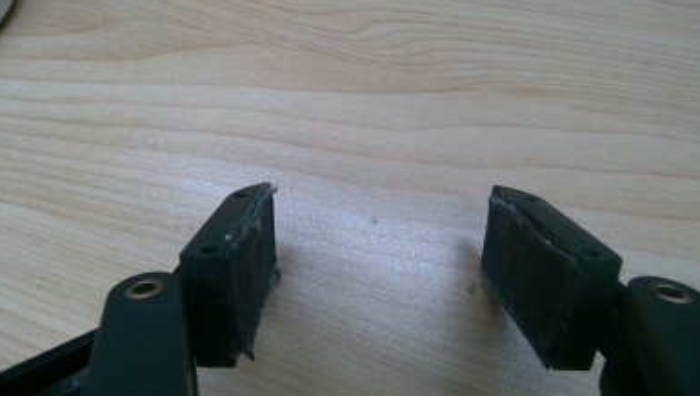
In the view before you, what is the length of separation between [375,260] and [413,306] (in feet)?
0.051

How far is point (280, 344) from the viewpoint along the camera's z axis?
3.80 inches

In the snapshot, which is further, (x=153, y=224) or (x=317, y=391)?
(x=153, y=224)

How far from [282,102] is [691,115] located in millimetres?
140

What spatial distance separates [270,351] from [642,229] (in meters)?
0.109

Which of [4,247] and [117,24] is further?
[117,24]

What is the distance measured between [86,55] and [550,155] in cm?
16.8

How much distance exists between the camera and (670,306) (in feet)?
0.193

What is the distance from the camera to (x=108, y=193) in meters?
0.117

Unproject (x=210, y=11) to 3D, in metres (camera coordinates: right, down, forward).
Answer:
(-0.056, -0.075, 0.159)

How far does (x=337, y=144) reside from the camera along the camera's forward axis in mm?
127

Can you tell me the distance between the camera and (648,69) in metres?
0.146

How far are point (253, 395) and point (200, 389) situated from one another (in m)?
0.012

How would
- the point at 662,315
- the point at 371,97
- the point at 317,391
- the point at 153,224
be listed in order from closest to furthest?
1. the point at 662,315
2. the point at 317,391
3. the point at 153,224
4. the point at 371,97

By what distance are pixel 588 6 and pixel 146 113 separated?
178 mm

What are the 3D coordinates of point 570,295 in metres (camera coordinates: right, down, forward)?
(0.037, 0.016, 0.066)

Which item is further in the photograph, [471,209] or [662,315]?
[471,209]

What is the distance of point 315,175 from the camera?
12.1 centimetres

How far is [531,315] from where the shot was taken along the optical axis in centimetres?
7.5

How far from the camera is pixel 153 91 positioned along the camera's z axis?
137 millimetres

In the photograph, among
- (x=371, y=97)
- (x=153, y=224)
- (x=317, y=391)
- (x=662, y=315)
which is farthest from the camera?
(x=371, y=97)

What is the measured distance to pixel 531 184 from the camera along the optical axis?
121mm

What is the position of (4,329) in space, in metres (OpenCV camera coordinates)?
(-0.086, 0.033, 0.097)
